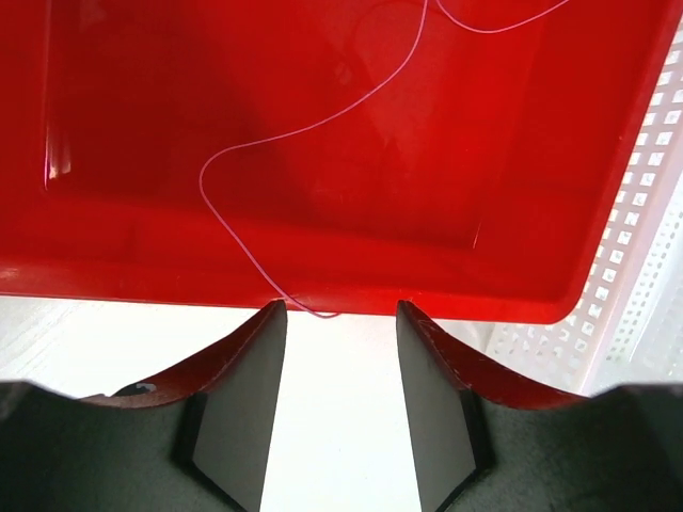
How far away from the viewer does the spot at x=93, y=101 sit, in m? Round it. around 0.18 m
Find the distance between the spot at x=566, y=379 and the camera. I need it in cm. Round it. around 22 cm
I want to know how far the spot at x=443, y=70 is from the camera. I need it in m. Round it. around 0.24 m
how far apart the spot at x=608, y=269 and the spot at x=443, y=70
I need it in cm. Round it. around 14 cm
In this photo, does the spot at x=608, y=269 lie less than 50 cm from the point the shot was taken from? yes
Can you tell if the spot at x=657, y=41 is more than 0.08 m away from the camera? yes
